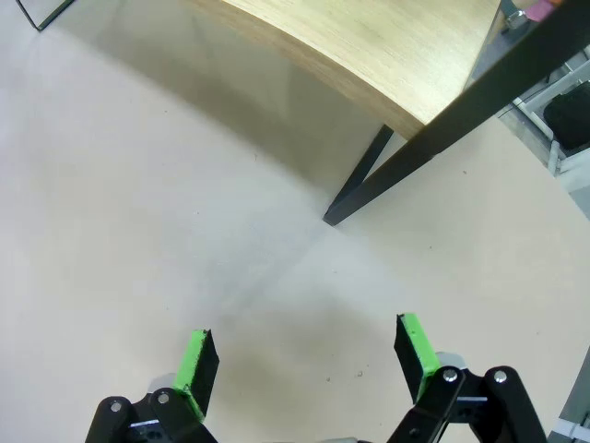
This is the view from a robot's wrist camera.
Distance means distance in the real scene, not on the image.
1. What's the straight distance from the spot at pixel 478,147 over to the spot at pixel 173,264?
~30.9 cm.
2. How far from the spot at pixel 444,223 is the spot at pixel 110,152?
~30.2 cm.
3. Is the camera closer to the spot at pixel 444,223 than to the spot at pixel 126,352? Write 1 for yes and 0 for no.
0
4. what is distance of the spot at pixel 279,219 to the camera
~25.9 cm.
